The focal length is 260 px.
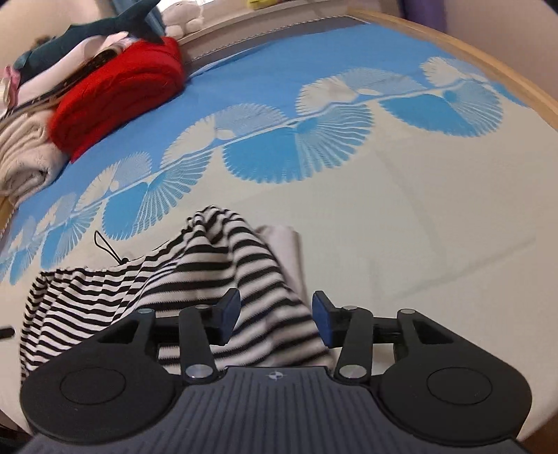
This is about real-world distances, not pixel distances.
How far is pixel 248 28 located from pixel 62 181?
3.644ft

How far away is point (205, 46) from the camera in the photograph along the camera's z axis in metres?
1.038

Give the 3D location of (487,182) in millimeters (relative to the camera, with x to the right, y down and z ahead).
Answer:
(282, -71, 260)

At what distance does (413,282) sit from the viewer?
0.231m

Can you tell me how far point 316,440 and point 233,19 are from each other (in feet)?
4.746

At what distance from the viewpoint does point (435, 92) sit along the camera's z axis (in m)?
0.395

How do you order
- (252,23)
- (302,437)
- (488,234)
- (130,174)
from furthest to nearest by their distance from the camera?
(252,23)
(130,174)
(488,234)
(302,437)

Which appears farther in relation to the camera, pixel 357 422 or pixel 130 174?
pixel 130 174

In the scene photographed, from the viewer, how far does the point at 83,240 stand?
461mm

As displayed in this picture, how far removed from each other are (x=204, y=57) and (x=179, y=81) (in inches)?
16.64

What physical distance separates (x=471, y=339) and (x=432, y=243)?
11.2 cm

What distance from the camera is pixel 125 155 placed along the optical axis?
2.083 ft

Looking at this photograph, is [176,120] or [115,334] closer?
[115,334]

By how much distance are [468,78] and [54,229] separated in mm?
1148

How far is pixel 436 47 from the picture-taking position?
0.514 m

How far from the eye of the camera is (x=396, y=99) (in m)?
0.412

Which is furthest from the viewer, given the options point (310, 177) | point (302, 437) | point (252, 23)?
point (252, 23)

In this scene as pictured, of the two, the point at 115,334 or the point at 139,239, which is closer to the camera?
the point at 115,334

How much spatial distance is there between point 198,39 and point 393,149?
122.4cm

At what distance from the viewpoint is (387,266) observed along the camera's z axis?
249mm

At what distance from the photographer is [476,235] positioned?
23.0 centimetres

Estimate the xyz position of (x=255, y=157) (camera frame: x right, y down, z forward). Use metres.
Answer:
(-0.035, -0.129, 0.420)

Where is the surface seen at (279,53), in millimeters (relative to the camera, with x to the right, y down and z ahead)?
(11, -626, 743)
